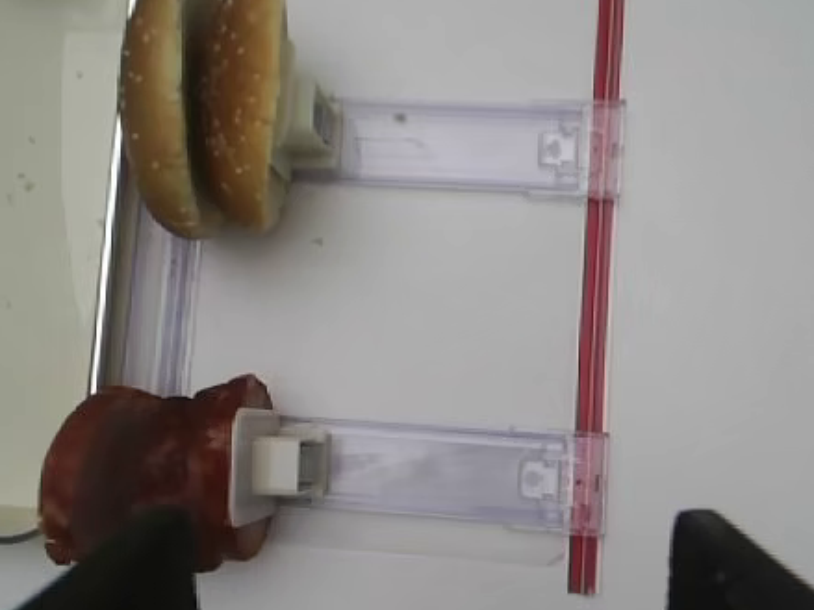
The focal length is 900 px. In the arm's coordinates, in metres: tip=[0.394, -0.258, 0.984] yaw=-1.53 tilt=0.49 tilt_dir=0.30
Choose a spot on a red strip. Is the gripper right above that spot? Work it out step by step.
Red strip: pixel (610, 2)
Spot straight below the gripper: (508, 472)
Error right in the image ≈ 0.041 m
Error up in the image ≈ 0.185 m
Image right, in the arm's axes = (cos(yaw), sin(yaw)) = (cos(-1.53), sin(-1.53)) = (0.041, -0.999)
Image up, in the arm's axes = (-sin(yaw), cos(yaw)) = (0.999, 0.041)
Move = error right × image right + error up × image up = 0.041 × (0.041, -0.999) + 0.185 × (0.999, 0.041) = (0.186, -0.033) m
Goal = tip + move = (0.394, -0.258) + (0.186, -0.033) = (0.580, -0.291) m
Length of the move = √(0.186² + (-0.033)²) = 0.189 m
Lined up (within 0.02 m)? 0.189 ≥ 0.02, so no
